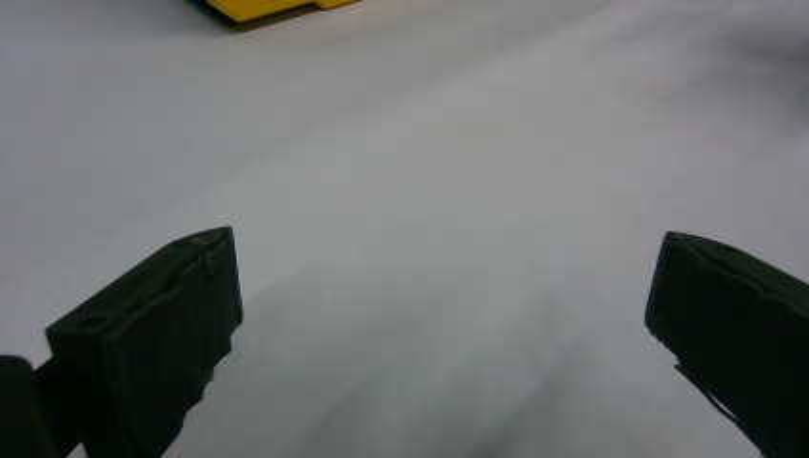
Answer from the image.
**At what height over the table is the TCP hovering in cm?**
4.0

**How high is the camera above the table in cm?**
13.1

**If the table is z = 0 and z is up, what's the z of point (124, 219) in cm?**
0.0

